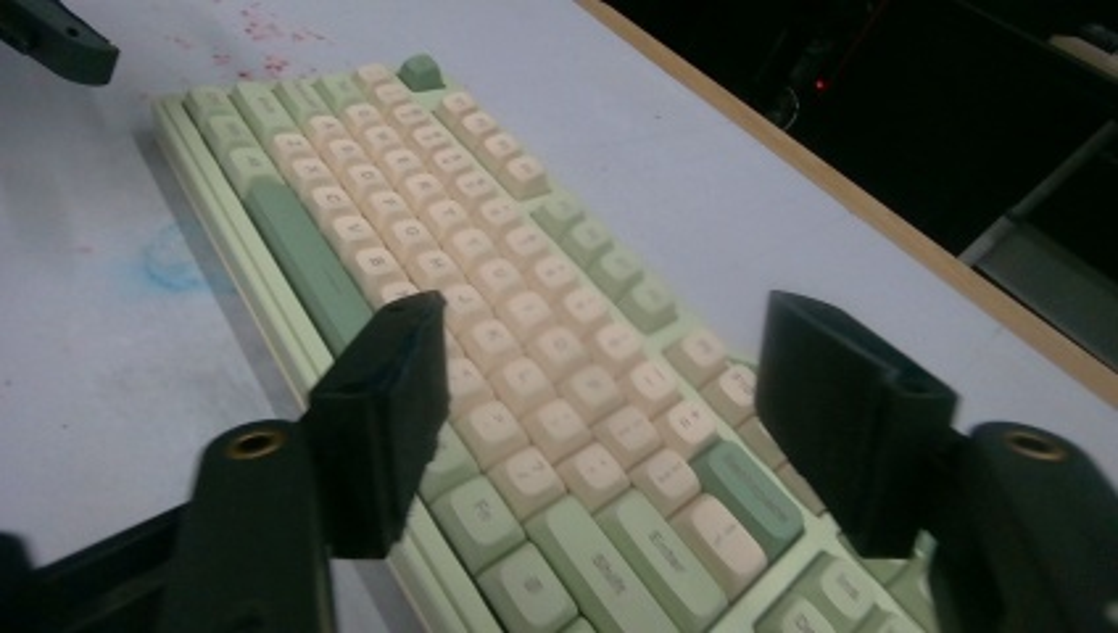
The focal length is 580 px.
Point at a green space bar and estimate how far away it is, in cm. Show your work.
Pixel: (336, 307)
Edge pixels: (286, 274), (329, 248)
Size in the image = √((329 − 286)² + (274 − 248)²) = 50 px
True size ≈ 1.7 cm
Depth = focal length × true size ÷ size in the image = 580 × 1.7 ÷ 50 = 19.7 cm
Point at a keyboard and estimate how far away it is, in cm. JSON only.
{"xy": [618, 512], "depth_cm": 16.4}
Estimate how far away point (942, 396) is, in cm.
7.0
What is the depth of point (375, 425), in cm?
7.0
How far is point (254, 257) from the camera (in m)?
0.202
